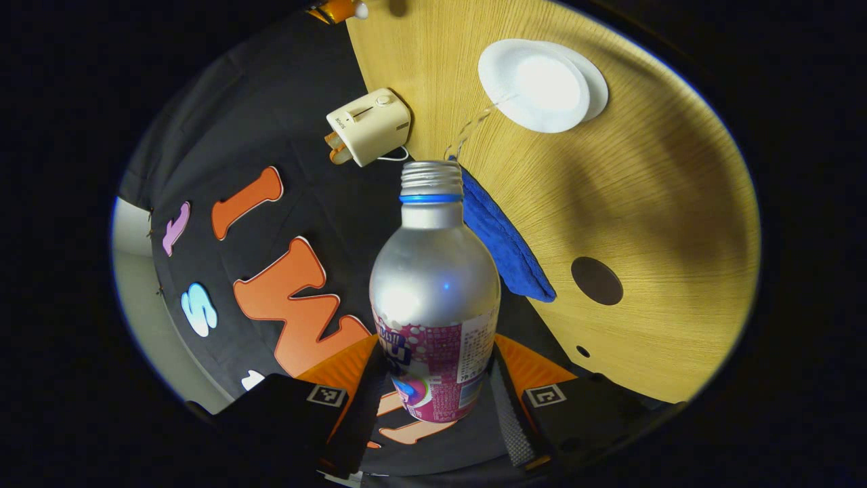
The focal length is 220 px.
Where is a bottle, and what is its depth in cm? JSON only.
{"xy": [435, 276], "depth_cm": 7.6}
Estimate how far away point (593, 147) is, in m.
0.12
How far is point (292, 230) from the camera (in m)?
0.48
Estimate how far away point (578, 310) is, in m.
0.29
